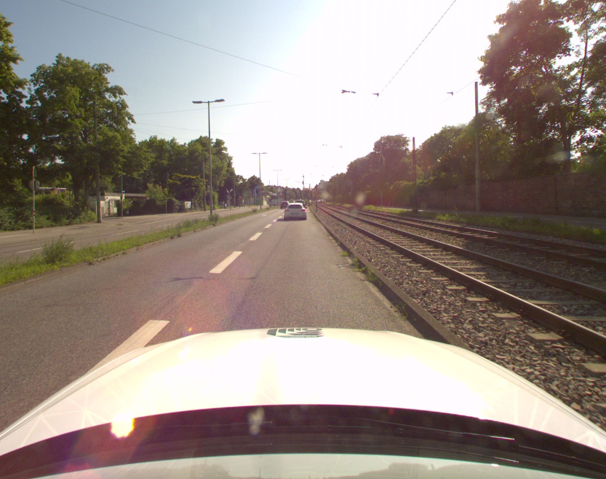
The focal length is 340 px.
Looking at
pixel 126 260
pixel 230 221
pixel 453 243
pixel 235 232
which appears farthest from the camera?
pixel 230 221

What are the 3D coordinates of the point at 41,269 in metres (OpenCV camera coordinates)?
(-5.54, 0.62, 7.04)

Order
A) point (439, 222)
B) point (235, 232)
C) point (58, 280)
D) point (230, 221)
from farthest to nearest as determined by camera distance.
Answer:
point (230, 221)
point (439, 222)
point (235, 232)
point (58, 280)

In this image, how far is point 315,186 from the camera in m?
44.4

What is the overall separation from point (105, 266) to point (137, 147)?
24.8 metres

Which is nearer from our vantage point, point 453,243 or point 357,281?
point 357,281

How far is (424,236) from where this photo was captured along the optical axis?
43.6 feet

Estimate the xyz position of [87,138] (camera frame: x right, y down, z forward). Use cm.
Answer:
(-2059, -945, 3048)

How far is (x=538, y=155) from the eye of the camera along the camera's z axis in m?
20.9

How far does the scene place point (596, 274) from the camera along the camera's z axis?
6.32 m

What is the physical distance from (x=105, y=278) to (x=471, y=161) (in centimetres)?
3012

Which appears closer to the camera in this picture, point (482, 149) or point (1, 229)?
point (1, 229)

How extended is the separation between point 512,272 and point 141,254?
9363 millimetres

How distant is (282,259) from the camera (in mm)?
8954

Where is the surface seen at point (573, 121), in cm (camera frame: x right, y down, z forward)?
(1528, -661, 1908)

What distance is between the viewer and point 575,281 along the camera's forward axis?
5978mm

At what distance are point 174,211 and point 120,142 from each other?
24219 mm

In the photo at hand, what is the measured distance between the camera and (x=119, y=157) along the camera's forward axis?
1139 inches

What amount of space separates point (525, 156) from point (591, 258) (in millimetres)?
18204

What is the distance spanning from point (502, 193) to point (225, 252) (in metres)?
23.2

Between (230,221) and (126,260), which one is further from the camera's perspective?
(230,221)

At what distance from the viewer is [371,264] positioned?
758 cm

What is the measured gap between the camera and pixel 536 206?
21880 millimetres
